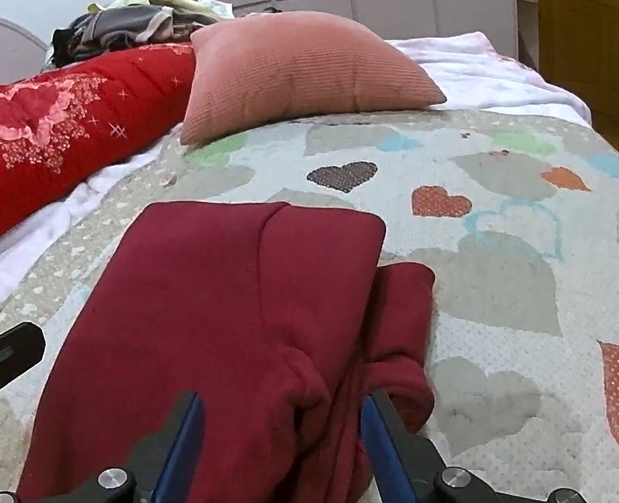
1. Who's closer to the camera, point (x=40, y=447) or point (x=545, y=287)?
point (x=40, y=447)
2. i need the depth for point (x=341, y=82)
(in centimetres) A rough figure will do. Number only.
56
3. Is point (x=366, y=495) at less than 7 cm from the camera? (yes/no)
no
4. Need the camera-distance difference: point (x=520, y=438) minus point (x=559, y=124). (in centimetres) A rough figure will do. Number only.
-36
